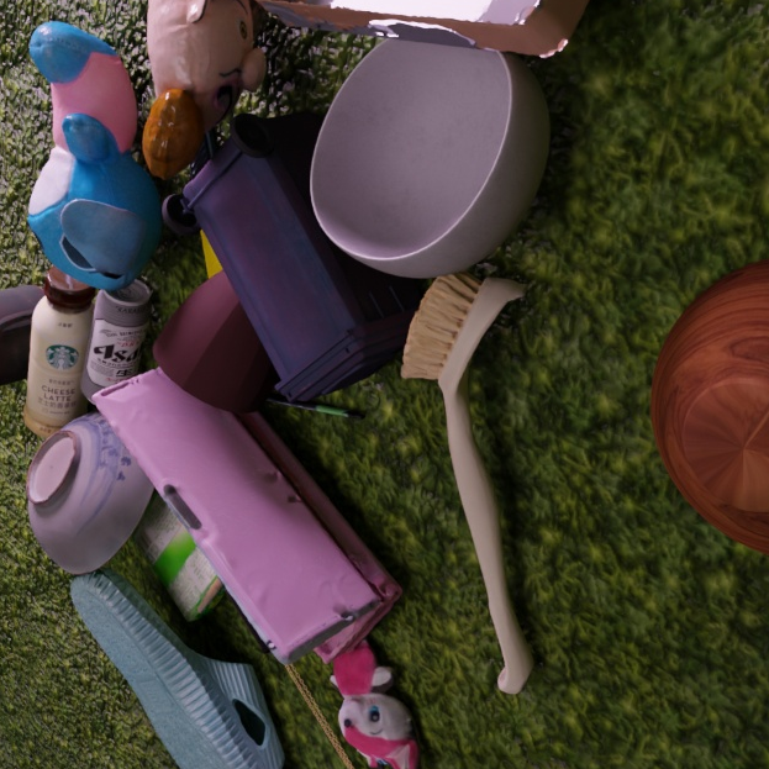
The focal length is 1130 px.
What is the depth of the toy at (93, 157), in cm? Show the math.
Edges: (98, 39), (93, 288)
Physical span ≈ 18.6 cm
Apparent span = sqrt((98 - 93)^2 + (288 - 39)^2) = 249 px
Distance from the camera = focal length * physical span / apparent span = 1130 * 18.6 / 249 = 84.4 cm
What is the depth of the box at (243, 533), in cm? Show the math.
Edges: (138, 374), (337, 633)
Physical span ≈ 22.6 cm
Apparent span = sqrt((337 - 138)^2 + (633 - 374)^2) = 327 px
Distance from the camera = focal length * physical span / apparent span = 1130 * 22.6 / 327 = 78.1 cm
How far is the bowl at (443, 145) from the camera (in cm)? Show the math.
Edges: (312, 158), (547, 158)
Physical span ≈ 12.5 cm
Apparent span = 547 - 312 = 235 px
Distance from the camera = focal length * physical span / apparent span = 1130 * 12.5 / 235 = 60.1 cm
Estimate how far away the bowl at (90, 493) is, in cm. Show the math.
Edges: (43, 442), (119, 550)
Physical span ≈ 10.8 cm
Apparent span = sqrt((119 - 43)^2 + (550 - 442)^2) = 132 px
Distance from the camera = focal length * physical span / apparent span = 1130 * 10.8 / 132 = 92.5 cm
